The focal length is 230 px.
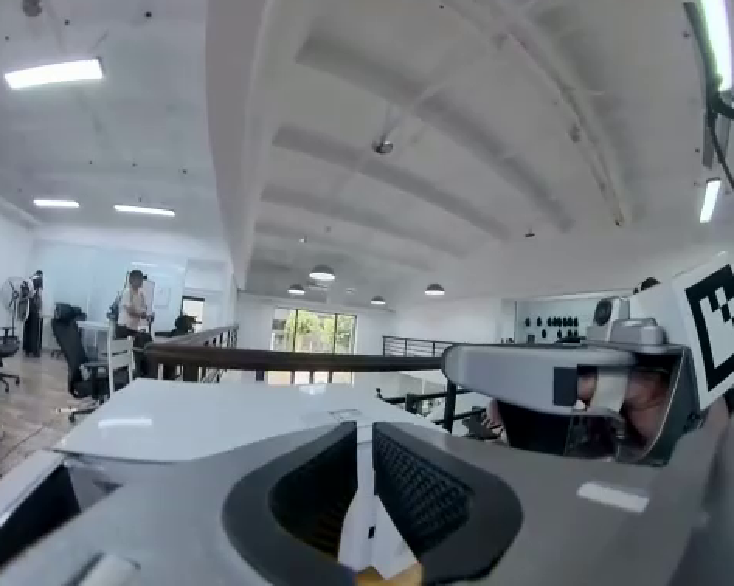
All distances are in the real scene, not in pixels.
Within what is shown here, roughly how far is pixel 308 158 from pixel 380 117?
4.374 feet

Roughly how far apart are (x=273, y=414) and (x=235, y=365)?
651 millimetres

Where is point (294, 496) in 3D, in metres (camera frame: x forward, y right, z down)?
(0.057, -0.023, 0.065)

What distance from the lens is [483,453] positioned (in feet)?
0.213

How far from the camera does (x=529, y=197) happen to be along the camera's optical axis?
11.946 feet

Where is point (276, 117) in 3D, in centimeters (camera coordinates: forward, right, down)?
(254.4, -114.7, -230.4)

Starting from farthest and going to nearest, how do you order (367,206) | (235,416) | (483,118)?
(367,206) → (483,118) → (235,416)

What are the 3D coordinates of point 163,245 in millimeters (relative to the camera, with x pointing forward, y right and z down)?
(4034, -4335, -1080)

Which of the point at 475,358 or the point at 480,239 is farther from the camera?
the point at 480,239

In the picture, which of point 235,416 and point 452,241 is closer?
point 235,416

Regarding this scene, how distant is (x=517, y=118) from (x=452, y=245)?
12.849 ft

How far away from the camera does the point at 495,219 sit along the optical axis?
4665 mm

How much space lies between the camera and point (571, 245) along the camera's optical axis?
4.638 metres

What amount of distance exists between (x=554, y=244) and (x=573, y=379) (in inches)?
264.48

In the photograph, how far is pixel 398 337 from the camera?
20.474 feet

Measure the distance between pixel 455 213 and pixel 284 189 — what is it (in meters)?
3.325

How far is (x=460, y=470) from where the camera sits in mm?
58

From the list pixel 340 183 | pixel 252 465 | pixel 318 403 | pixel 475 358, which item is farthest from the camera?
pixel 340 183

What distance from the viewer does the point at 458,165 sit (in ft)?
10.755

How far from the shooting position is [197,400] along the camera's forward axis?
0.915ft

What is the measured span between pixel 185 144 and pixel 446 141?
3.809m

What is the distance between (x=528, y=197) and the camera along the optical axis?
12.012 feet

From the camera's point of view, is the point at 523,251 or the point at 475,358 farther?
the point at 523,251
